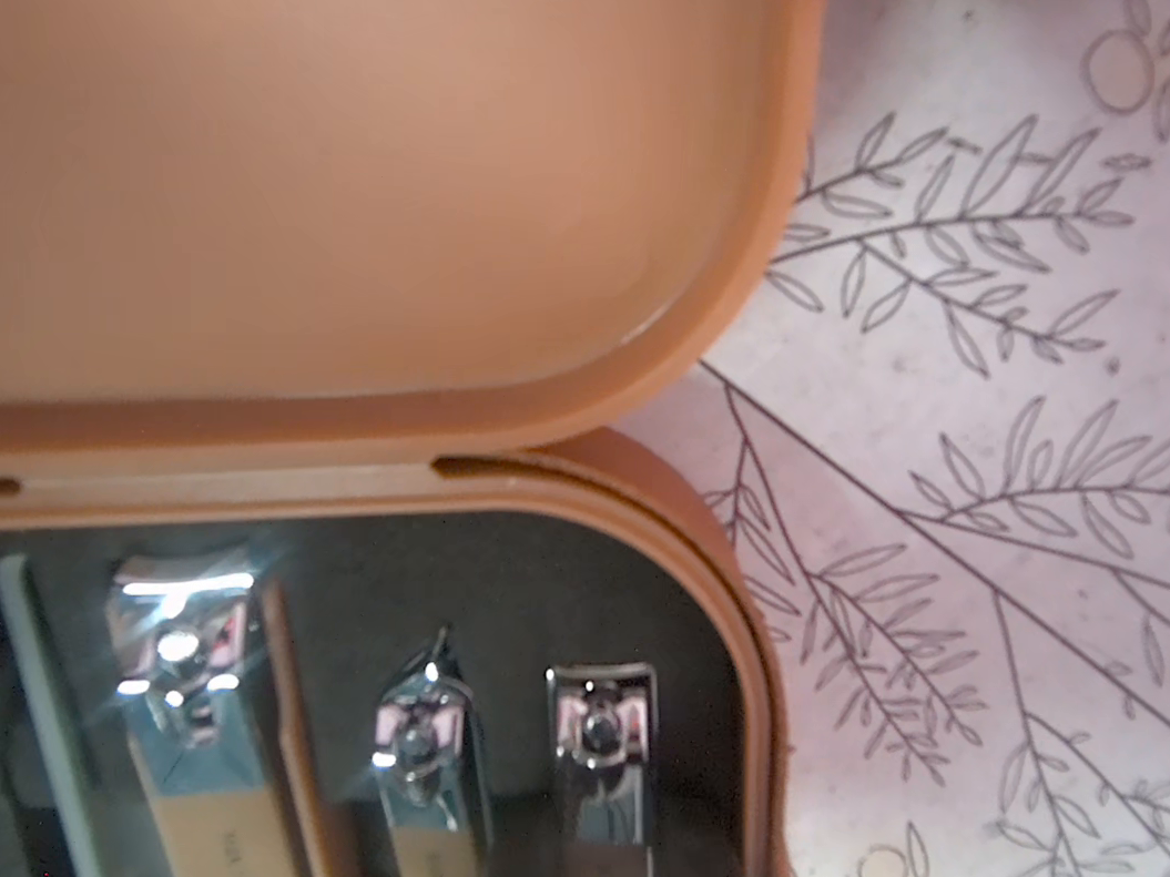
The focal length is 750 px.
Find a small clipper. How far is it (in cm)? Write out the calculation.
Pixel: (428, 746)
Edges: (385, 814), (484, 791)
Apparent size = √((484 - 385)² + (814 - 791)²) = 102 px
True size ≈ 1.2 cm
Depth = focal length · true size / apparent size = 750 · 1.2 / 102 = 8.8 cm
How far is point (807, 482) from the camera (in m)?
0.092
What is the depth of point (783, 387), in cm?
8.9
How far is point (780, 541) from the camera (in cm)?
9.4
